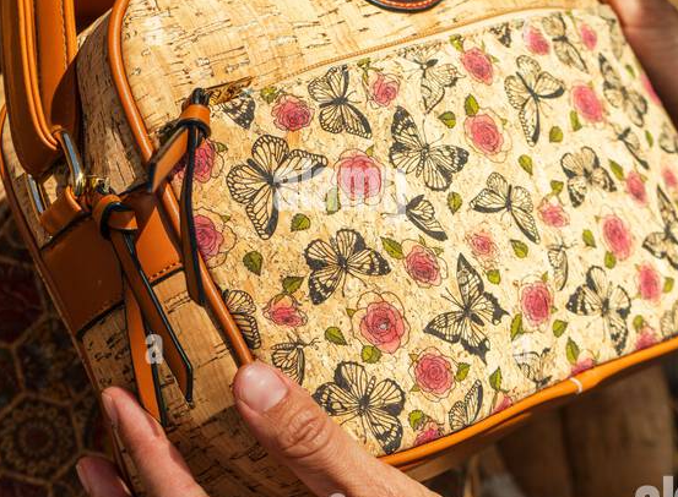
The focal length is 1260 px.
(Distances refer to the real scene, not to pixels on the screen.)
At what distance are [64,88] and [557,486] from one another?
75 cm

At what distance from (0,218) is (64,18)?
0.22 metres

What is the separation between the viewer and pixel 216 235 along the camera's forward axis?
2.41ft

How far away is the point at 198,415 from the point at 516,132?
0.28 meters

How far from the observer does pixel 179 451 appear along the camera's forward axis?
2.52 ft

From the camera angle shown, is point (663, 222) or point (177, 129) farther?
point (663, 222)

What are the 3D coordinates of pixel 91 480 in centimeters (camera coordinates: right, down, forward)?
(-16, 15, 84)

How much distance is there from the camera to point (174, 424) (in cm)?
76

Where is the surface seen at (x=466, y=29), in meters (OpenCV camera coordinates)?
(0.08, -0.15, 0.84)

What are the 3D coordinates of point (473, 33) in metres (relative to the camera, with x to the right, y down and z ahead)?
(0.09, -0.14, 0.84)

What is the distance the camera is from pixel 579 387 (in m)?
0.82

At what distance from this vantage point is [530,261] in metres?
0.80

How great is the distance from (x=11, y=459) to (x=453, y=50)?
44 centimetres

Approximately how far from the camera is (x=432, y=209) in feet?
2.55

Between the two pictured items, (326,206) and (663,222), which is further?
(663,222)

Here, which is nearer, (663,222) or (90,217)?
(90,217)

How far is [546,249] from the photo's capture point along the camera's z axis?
81cm

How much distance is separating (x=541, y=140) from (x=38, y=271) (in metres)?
0.34

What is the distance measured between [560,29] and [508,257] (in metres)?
0.19

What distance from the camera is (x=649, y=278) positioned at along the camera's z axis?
0.86 m

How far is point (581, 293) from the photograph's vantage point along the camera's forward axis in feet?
2.70
